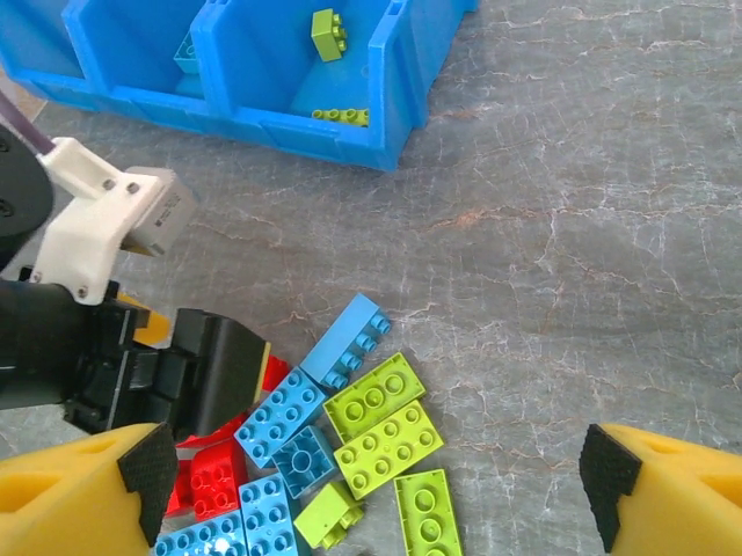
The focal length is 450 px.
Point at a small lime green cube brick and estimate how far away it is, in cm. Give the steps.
Pixel: (328, 35)
Edge pixels: (312, 39), (345, 31)
Span in pixels = sqrt((345 - 312)^2 + (39 - 31)^2) = 34 px
Actual span ≈ 3.2 cm
Depth = focal length * actual span / span in pixels = 450 * 3.2 / 34 = 42.4 cm
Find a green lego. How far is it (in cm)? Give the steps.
Pixel: (392, 385)
Edge pixels: (332, 422), (413, 372)
Span in pixels = sqrt((413 - 332)^2 + (422 - 372)^2) = 95 px
Actual span ≈ 6.4 cm
Depth = focal length * actual span / span in pixels = 450 * 6.4 / 95 = 30.3 cm
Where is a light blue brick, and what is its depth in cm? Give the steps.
Pixel: (351, 336)
Edge pixels: (318, 380), (377, 306)
Span in pixels = sqrt((377 - 318)^2 + (380 - 306)^2) = 95 px
Actual span ≈ 6.2 cm
Depth = focal length * actual span / span in pixels = 450 * 6.2 / 95 = 29.4 cm
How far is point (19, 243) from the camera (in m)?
0.136
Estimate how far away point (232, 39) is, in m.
0.350
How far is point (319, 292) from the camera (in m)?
0.354
